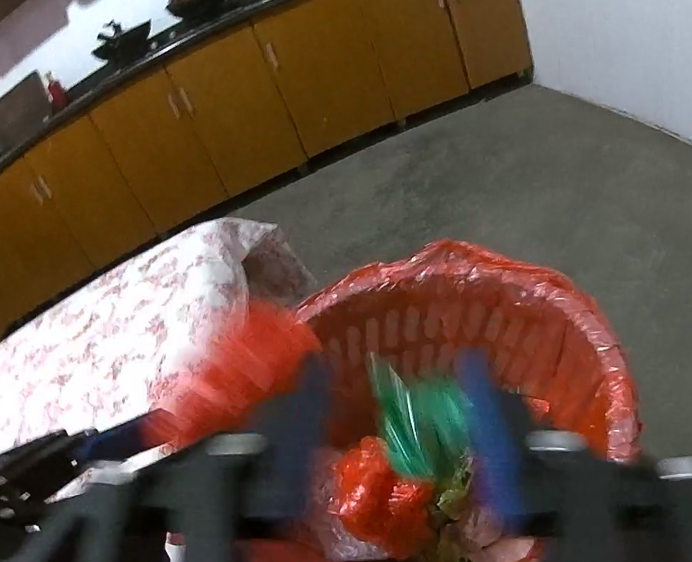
- Work out how far the spot at pixel <549, 497> is from the camera's viewpoint.
- 0.2 ft
- What's the 3D distance the spot at pixel <85, 184> to the spot at pixel <549, 497>?
- 6.5 ft
- the spot at pixel <534, 16> further than 2.1 ft from cam
True or false?
- true
- How far do you reckon the spot at pixel <316, 92> is from the spot at pixel <359, 94>?
- 0.6 ft
